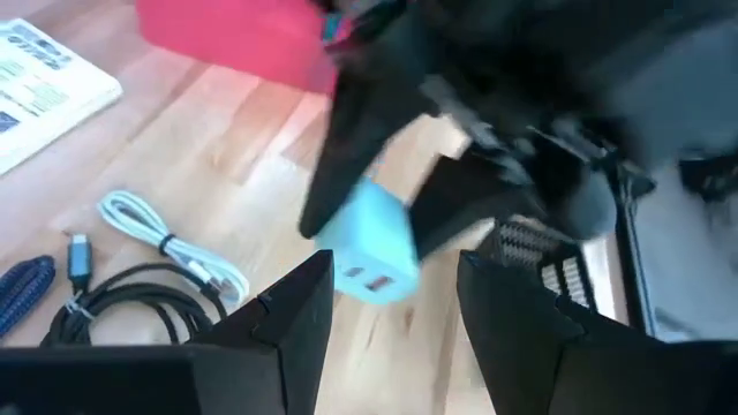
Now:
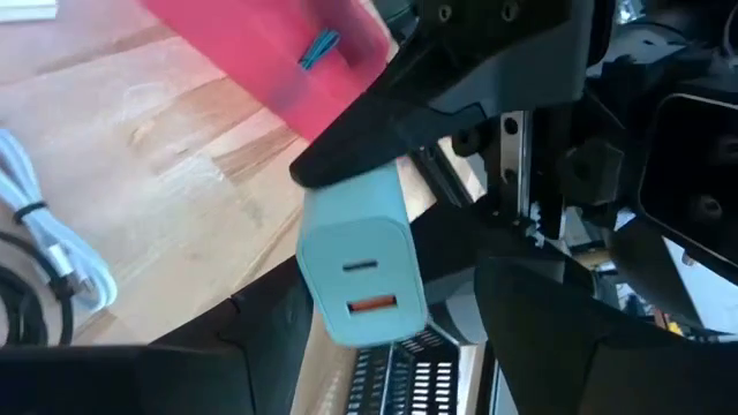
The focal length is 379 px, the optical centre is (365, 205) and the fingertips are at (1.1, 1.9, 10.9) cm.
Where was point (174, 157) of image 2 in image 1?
[250, 165]
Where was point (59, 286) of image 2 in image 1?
[207, 290]
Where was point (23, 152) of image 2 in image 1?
[145, 204]
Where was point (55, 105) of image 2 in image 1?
[152, 160]
